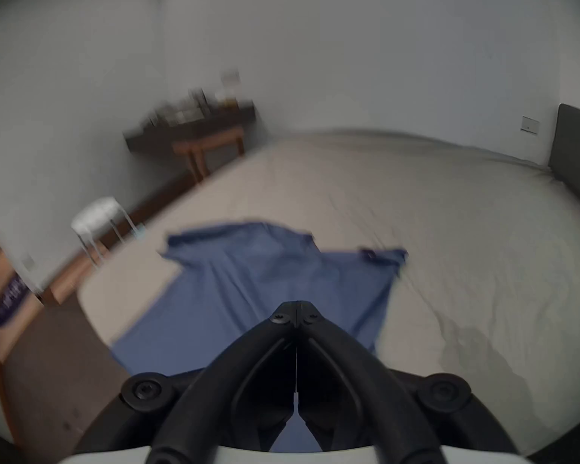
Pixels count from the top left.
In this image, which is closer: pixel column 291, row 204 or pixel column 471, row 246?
Pixel column 471, row 246.
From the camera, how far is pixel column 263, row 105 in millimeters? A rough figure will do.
1394 millimetres.
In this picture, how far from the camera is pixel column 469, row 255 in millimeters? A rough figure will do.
370 millimetres.
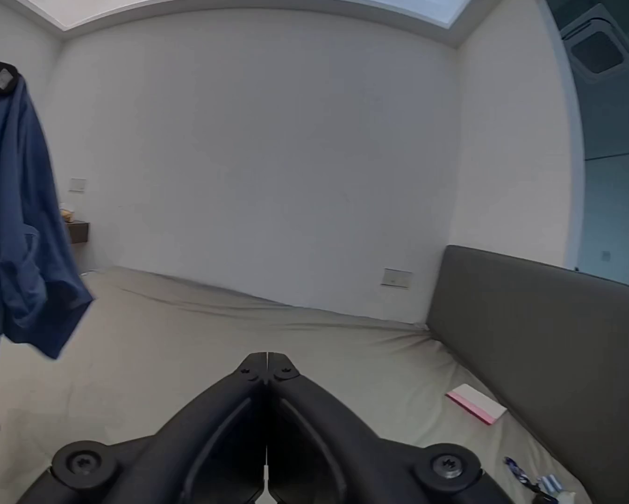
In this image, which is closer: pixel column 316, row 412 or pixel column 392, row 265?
Pixel column 316, row 412.
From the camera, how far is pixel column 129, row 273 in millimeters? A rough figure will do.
1313 millimetres.
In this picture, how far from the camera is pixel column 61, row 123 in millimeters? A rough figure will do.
1227 millimetres.
